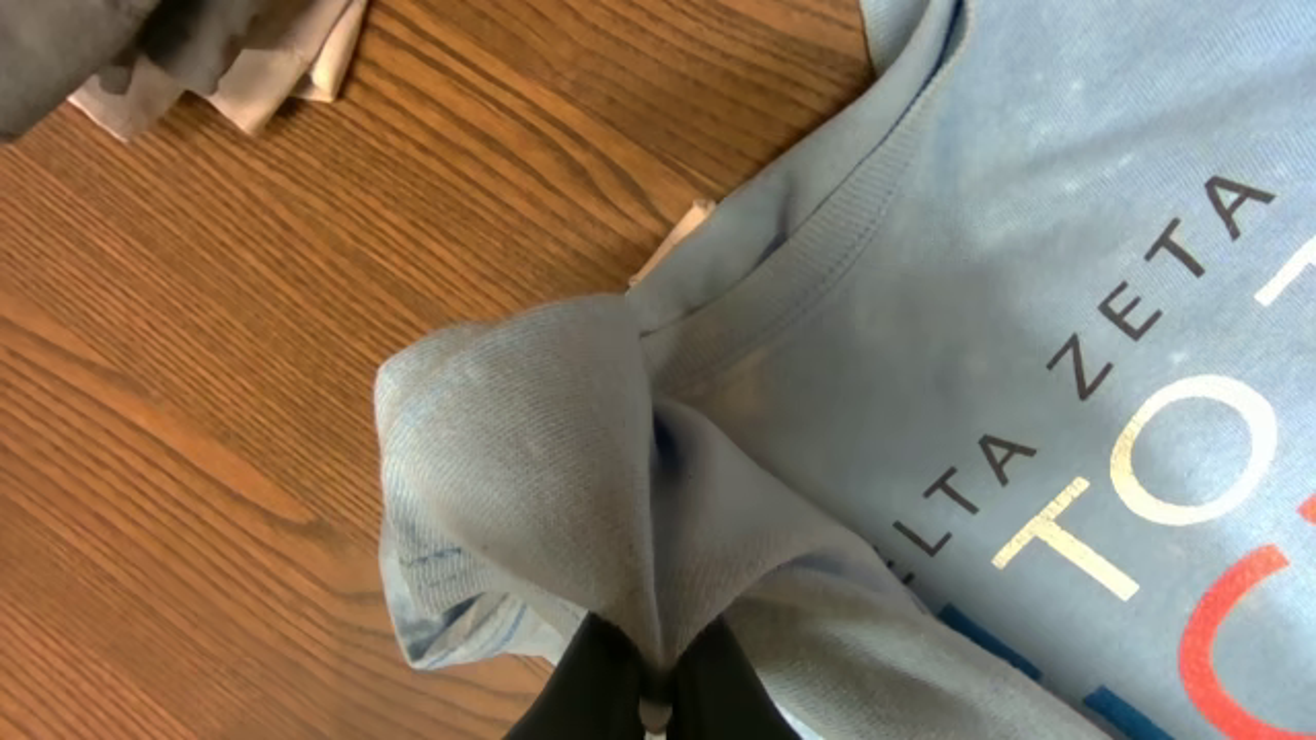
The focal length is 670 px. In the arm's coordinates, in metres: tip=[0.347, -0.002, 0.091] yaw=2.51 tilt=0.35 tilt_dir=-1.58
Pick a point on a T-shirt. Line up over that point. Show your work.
T-shirt: at (975, 319)
Spot straight below the gripper: (720, 454)
Error right in the image ≈ 0.062 m
Error up in the image ≈ 0.035 m
Image right, in the arm's axes = (cos(yaw), sin(yaw)) = (cos(2.51), sin(2.51)) = (-0.807, 0.590)
Image up, in the arm's axes = (-sin(yaw), cos(yaw)) = (-0.590, -0.807)
Move = error right * image right + error up * image up = 0.062 * (-0.807, 0.590) + 0.035 * (-0.590, -0.807) = (-0.071, 0.008) m
Goal = tip + move = (0.347, -0.002) + (-0.071, 0.008) = (0.276, 0.006) m
Distance to move = sqrt((-0.071)^2 + 0.008^2) = 0.071 m
Lined up before the move (within 0.02 m)? 0.071 >= 0.02, so no
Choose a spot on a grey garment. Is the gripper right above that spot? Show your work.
Grey garment: at (62, 33)
Spot straight below the gripper: (720, 454)
Error right in the image ≈ -0.121 m
Error up in the image ≈ 0.091 m
Image right, in the arm's axes = (cos(yaw), sin(yaw)) = (cos(2.51), sin(2.51)) = (-0.807, 0.590)
Image up, in the arm's axes = (-sin(yaw), cos(yaw)) = (-0.590, -0.807)
Move = error right * image right + error up * image up = -0.121 * (-0.807, 0.590) + 0.091 * (-0.590, -0.807) = (0.044, -0.145) m
Goal = tip + move = (0.347, -0.002) + (0.044, -0.145) = (0.391, -0.147) m
Distance to move = sqrt(0.044^2 + (-0.145)^2) = 0.152 m
Lined up (within 0.02 m)? 0.152 >= 0.02, so no
